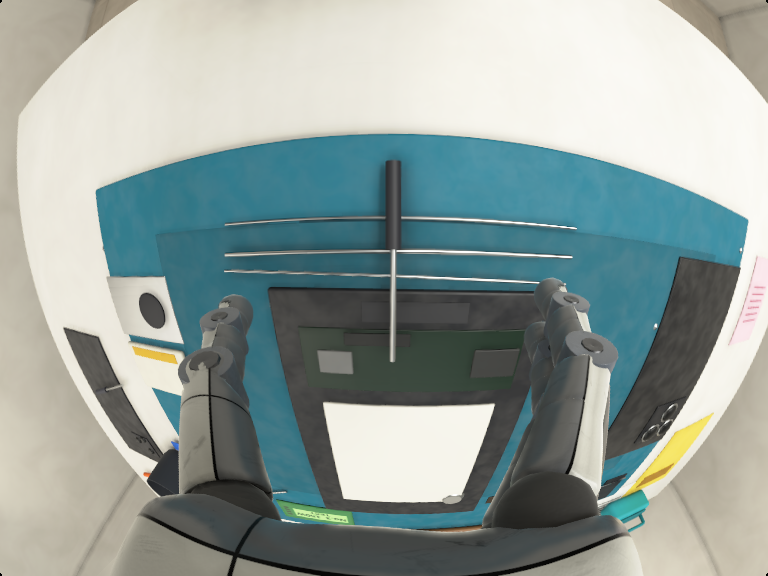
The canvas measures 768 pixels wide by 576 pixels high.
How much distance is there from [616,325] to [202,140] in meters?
0.700

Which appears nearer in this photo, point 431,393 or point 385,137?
point 385,137

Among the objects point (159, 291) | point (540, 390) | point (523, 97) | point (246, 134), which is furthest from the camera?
point (159, 291)

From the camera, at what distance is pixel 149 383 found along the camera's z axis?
47.0 cm

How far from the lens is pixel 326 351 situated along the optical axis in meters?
0.390

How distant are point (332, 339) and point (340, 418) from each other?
6.16 inches

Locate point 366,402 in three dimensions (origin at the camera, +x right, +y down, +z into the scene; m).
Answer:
(-0.028, 0.181, 0.432)

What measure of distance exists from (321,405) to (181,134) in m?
0.481

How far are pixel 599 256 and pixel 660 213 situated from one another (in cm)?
15.4

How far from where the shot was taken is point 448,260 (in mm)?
347

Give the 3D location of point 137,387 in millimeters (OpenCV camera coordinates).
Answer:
(-636, 257, 519)

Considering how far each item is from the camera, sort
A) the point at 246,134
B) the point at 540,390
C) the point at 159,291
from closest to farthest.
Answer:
the point at 540,390 < the point at 246,134 < the point at 159,291

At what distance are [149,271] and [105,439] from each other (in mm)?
2150

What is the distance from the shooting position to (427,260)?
34.9 cm

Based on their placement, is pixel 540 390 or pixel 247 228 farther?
pixel 247 228

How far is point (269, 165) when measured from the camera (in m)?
0.315

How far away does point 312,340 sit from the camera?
0.389 meters

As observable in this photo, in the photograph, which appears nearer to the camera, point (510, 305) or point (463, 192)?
point (463, 192)

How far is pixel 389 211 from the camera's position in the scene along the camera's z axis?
30.7 cm

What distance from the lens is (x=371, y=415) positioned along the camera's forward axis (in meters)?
0.435

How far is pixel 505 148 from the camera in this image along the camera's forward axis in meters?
0.294

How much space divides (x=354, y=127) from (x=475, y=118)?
14.6 cm

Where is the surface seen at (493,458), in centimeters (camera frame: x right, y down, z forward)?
(22.2, 34.5, 48.4)
